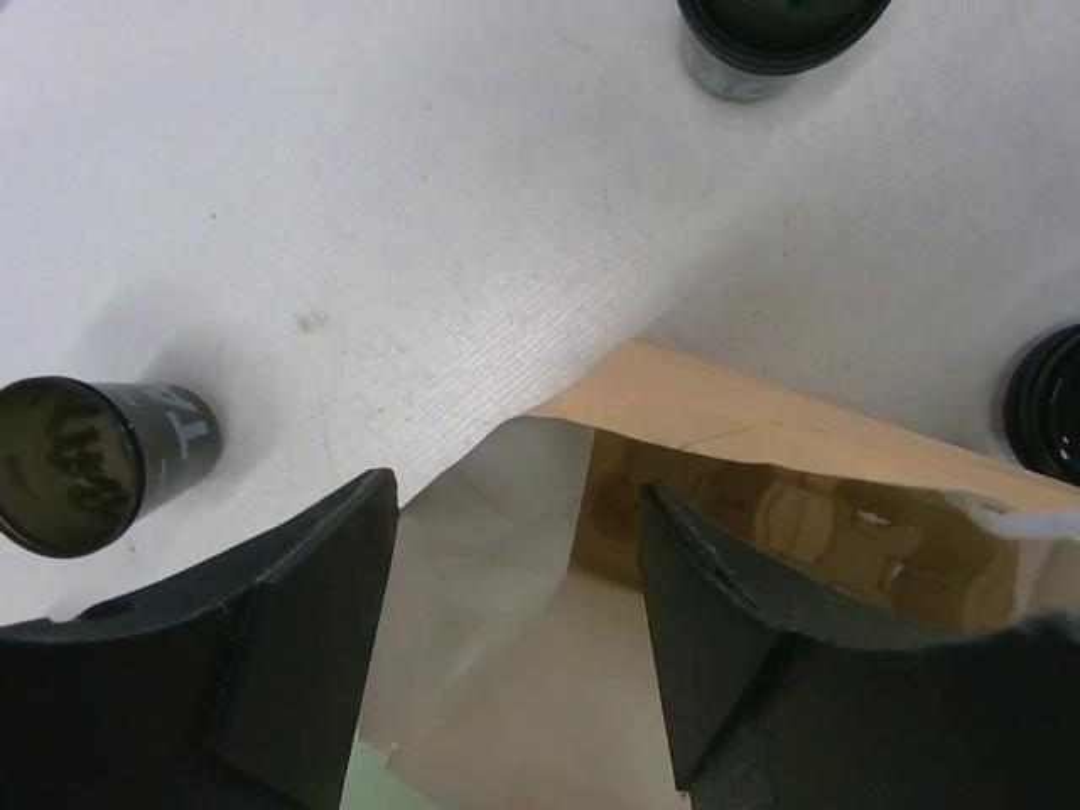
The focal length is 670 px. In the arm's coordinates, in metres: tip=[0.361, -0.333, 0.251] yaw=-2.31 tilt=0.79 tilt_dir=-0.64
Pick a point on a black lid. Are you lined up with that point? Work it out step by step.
Black lid: pixel (770, 37)
Where the gripper would land if lowered vertically: (574, 400)
Offset right in the picture ≈ 0.080 m
Offset up in the picture ≈ 0.150 m
Picture right, in the arm's axes = (cos(yaw), sin(yaw)) = (cos(-2.31), sin(-2.31)) = (-0.674, -0.739)
Picture up, in the arm's axes = (-sin(yaw), cos(yaw)) = (0.739, -0.674)
Move = offset right × picture right + offset up × picture up = 0.080 × (-0.674, -0.739) + 0.150 × (0.739, -0.674) = (0.057, -0.160) m
Target = tip + move = (0.361, -0.333) + (0.057, -0.160) = (0.418, -0.493) m
Length of the move = √(0.057² + (-0.160)²) = 0.170 m
Lined up (within 0.02 m)? 0.170 ≥ 0.02, so no
